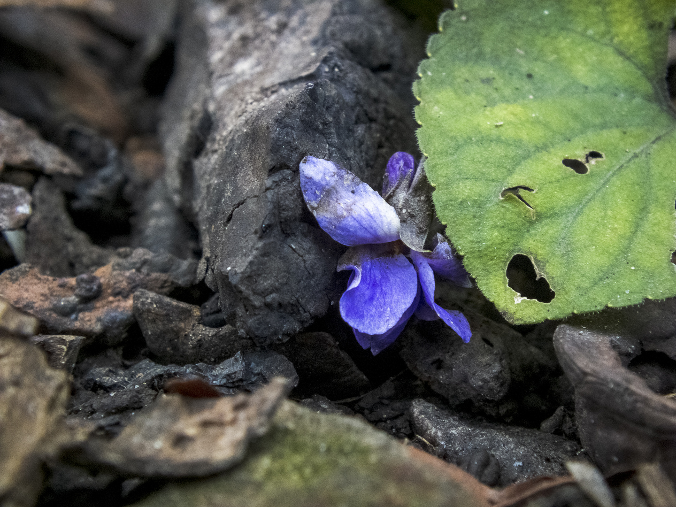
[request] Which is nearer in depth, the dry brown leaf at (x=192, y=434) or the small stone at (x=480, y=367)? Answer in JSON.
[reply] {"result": "dry brown leaf"}
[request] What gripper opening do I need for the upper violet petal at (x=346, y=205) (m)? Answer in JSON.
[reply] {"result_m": 0.007}
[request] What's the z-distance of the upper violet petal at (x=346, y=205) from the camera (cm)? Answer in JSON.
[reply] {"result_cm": 8.0}
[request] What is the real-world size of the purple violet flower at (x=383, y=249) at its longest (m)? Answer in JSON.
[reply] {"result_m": 0.025}
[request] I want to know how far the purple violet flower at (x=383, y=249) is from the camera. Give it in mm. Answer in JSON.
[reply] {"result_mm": 84}
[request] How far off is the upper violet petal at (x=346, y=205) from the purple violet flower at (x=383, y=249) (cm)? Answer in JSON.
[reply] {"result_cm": 0.7}
